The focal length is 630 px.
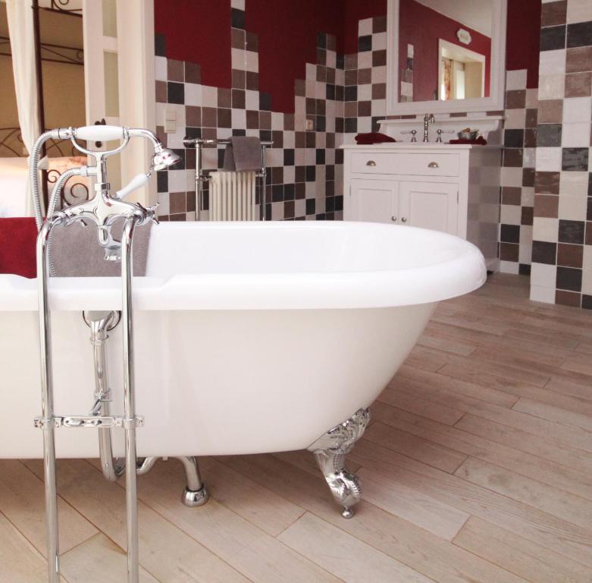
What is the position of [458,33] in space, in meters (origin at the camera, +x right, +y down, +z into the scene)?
(1.08, -1.71, 4.20)

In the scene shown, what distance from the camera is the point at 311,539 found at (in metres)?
1.45

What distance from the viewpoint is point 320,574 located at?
1.33m

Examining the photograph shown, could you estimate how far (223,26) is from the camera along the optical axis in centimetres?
386

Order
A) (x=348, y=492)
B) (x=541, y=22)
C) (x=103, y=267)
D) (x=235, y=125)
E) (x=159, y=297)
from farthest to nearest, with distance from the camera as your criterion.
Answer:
(x=235, y=125), (x=541, y=22), (x=103, y=267), (x=348, y=492), (x=159, y=297)

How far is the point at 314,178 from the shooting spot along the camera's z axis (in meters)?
4.77

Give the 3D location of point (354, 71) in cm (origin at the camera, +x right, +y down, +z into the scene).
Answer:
(45, -167, 482)

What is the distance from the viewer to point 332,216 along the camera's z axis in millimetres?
5031

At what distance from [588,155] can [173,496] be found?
8.95 ft

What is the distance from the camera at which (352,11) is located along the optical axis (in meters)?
4.75

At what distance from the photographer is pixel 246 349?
135cm

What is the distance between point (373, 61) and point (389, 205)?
130 cm

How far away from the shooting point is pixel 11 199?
4316mm

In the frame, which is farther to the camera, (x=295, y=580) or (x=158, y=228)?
(x=158, y=228)

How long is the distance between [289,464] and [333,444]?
32cm

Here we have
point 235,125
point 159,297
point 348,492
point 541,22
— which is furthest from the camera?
point 235,125

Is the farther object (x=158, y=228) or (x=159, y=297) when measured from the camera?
(x=158, y=228)

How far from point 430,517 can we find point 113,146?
8.83 feet

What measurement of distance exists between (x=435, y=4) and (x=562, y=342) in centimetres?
266

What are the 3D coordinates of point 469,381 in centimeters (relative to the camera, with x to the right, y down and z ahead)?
(66, 34, 240)

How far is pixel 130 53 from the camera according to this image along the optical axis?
11.3ft

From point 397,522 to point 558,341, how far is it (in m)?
1.69

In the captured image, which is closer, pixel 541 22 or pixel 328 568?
pixel 328 568
